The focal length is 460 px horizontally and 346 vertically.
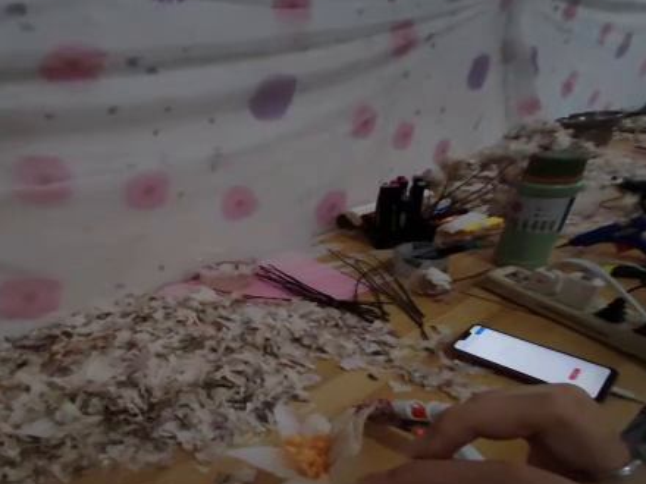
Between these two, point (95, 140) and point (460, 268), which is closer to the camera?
point (95, 140)

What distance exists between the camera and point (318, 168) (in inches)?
35.26

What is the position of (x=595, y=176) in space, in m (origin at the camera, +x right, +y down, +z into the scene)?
(0.628, -0.191, 1.313)

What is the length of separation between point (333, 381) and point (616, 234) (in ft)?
1.93

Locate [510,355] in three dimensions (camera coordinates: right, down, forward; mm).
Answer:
(210, 176, 568)

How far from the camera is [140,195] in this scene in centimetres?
63.3

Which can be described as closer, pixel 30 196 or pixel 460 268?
pixel 30 196

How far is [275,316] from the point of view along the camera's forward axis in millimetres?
607

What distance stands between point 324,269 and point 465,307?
0.754 ft

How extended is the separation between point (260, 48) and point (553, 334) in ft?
2.07

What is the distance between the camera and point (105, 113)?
546 mm

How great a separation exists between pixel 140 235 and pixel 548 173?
0.59 meters

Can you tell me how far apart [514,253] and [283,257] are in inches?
14.22

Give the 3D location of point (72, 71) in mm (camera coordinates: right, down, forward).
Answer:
(-277, -248, 507)

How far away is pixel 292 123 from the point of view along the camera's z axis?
2.644ft

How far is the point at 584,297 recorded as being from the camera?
64.8 centimetres

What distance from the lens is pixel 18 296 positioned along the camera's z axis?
1.806 feet

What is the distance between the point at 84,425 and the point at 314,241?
61.1 centimetres

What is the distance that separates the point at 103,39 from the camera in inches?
20.55

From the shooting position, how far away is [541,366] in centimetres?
54.9
